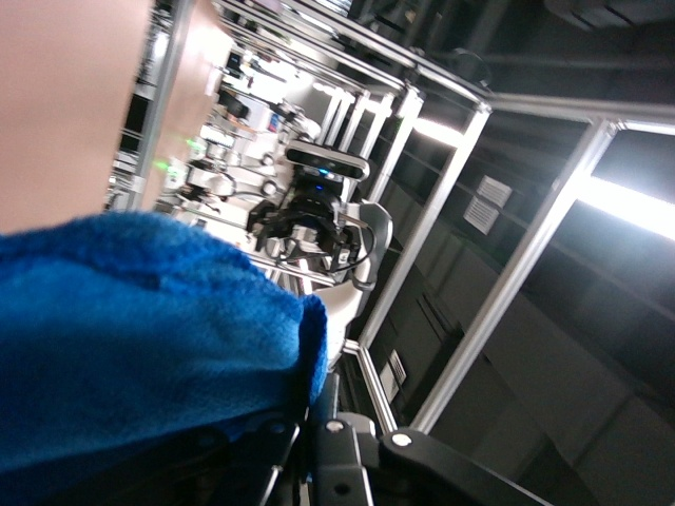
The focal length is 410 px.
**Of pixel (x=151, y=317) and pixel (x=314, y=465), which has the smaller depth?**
Pixel (x=314, y=465).

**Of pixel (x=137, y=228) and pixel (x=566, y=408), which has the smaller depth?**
Pixel (x=137, y=228).

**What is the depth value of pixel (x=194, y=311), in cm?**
12.2 cm.

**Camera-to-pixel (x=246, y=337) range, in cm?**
12.3 cm.

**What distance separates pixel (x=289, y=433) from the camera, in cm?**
11.4 cm.

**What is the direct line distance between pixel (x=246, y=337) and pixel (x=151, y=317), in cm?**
2.8 cm.

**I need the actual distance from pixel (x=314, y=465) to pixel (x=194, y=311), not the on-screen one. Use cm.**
5.7 cm.

